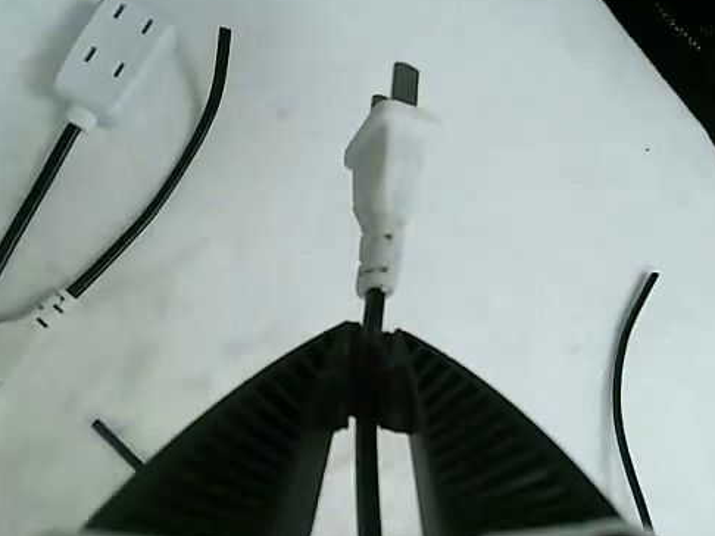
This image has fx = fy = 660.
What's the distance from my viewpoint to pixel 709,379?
Roughly 32 cm
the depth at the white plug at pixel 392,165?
Roughly 15 cm
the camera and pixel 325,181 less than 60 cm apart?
Yes
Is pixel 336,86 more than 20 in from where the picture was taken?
No
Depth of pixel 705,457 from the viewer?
Roughly 31 cm
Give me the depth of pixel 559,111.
Roughly 33 cm
